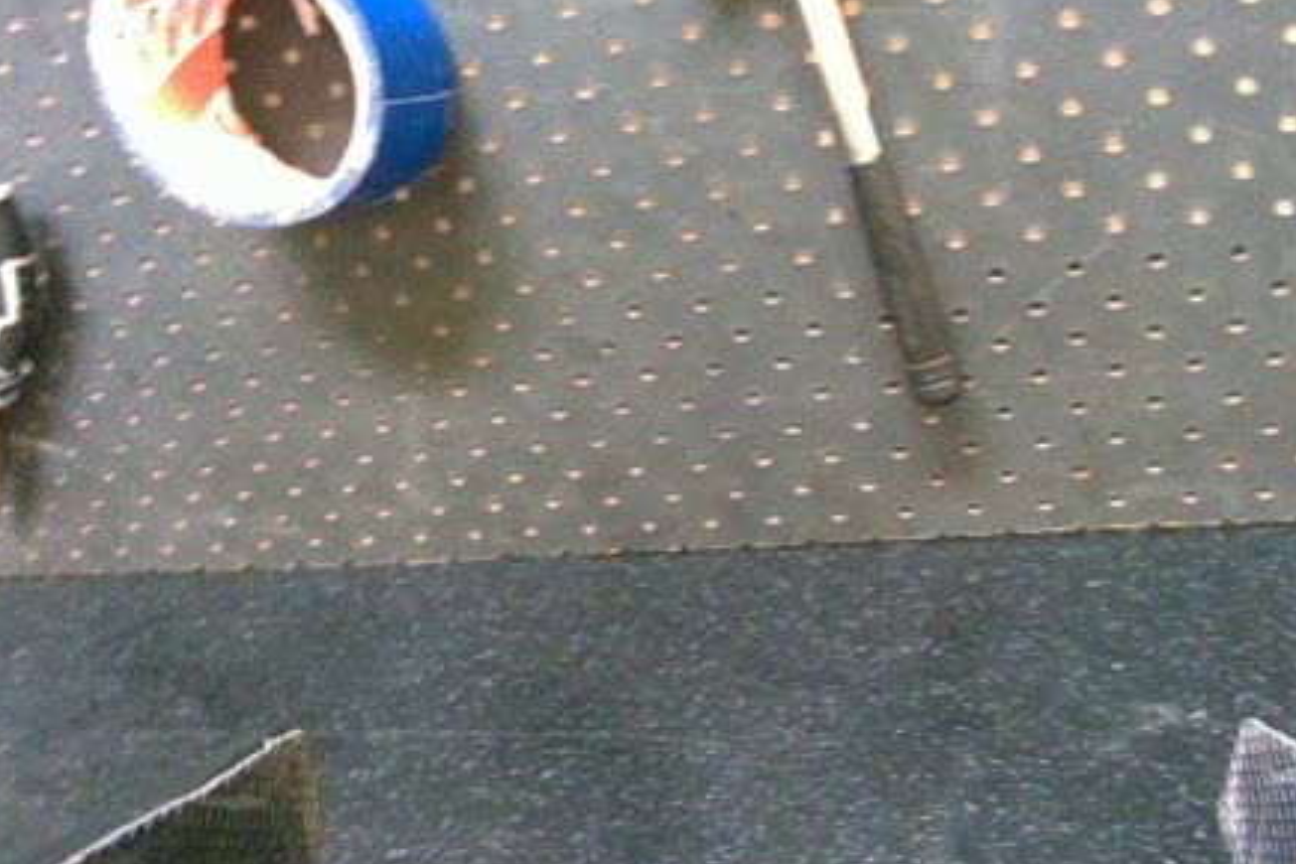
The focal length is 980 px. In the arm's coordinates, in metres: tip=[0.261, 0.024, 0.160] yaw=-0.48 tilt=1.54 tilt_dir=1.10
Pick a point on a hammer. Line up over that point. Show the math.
Hammer: pixel (865, 150)
Where the gripper would land: below the image
Gap right in the image ≈ 0.025 m
Gap up in the image ≈ 0.247 m
Image right, in the arm's axes = (cos(yaw), sin(yaw)) = (cos(-0.48), sin(-0.48)) = (0.887, -0.462)
Image up, in the arm's axes = (-sin(yaw), cos(yaw)) = (0.462, 0.887)
Move = gap right * image right + gap up * image up = 0.025 * (0.887, -0.462) + 0.247 * (0.462, 0.887) = (0.136, 0.208) m
Goal = tip + move = (0.261, 0.024) + (0.136, 0.208) = (0.397, 0.232) m
Length of the move = sqrt(0.136^2 + 0.208^2) = 0.249 m
Lined up to begin with (within 0.02 m)? 0.249 >= 0.02, so no
